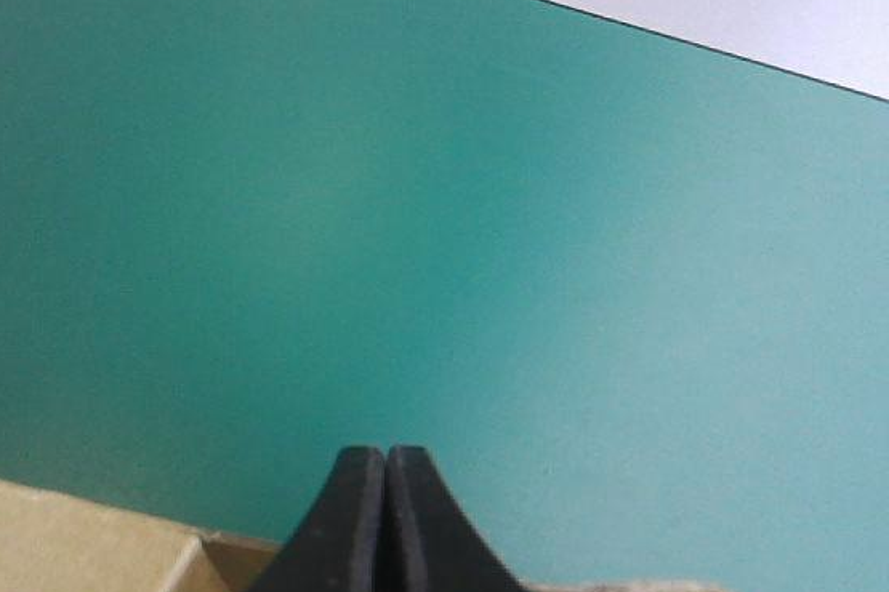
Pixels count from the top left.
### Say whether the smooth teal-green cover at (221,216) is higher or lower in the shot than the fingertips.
higher

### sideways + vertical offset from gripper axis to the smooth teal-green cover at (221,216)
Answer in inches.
3.5 inches to the left, 1.7 inches down

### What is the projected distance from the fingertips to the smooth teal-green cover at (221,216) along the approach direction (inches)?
12.9 inches

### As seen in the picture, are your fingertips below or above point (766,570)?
above

